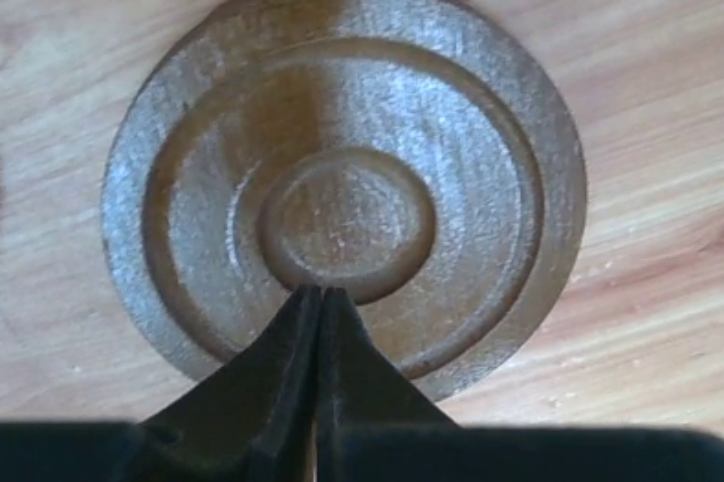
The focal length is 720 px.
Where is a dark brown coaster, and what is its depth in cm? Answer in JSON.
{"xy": [351, 175], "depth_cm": 15.9}
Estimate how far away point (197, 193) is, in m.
0.157
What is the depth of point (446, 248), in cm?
16.8
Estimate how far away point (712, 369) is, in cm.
20.3
